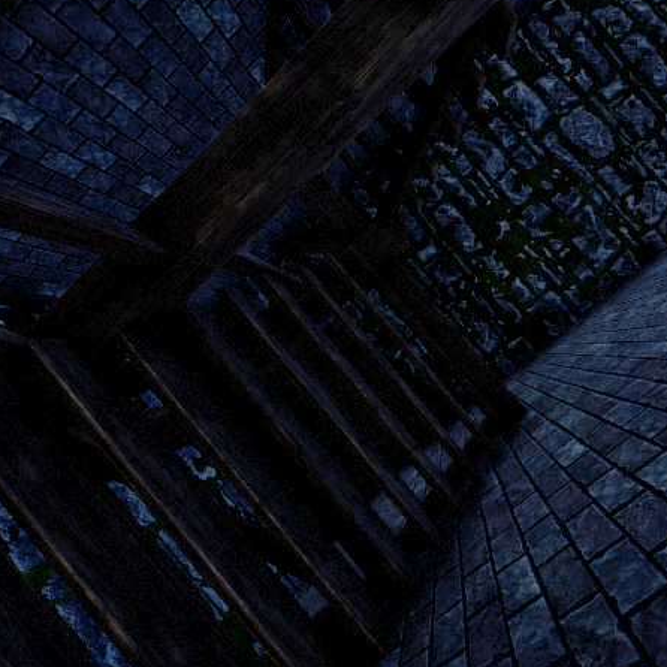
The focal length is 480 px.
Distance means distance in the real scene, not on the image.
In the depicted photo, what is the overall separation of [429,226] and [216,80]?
4.02 m

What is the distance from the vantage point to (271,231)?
757 cm

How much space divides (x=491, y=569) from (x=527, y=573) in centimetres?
30

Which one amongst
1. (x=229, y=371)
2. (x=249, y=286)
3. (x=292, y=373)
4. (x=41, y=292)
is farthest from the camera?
(x=249, y=286)

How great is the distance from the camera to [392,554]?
2565 millimetres

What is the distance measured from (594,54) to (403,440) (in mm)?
7066

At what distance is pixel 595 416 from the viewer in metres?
2.86

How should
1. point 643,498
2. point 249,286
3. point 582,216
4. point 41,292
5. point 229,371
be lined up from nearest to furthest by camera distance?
point 643,498
point 229,371
point 41,292
point 582,216
point 249,286

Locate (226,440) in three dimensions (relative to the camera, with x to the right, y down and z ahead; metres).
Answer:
(-0.54, 0.57, 2.51)

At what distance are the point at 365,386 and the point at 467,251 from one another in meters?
4.71

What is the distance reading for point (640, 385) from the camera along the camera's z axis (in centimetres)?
277

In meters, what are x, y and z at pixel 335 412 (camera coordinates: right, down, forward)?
(0.03, 0.52, 3.06)

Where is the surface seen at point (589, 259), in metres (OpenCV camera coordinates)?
(3.88, -1.09, 7.02)

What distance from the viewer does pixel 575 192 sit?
7.12 metres

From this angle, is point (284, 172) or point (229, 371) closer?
point (284, 172)

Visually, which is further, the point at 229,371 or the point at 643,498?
the point at 229,371

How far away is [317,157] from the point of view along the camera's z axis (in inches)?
96.7

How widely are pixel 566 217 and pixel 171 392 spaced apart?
669cm

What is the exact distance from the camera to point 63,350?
2371 mm

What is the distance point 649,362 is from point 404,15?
98.4 inches

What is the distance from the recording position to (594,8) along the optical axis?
23.5 ft

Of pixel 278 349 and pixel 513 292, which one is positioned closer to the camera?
pixel 278 349

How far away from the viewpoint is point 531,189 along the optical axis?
7.27m
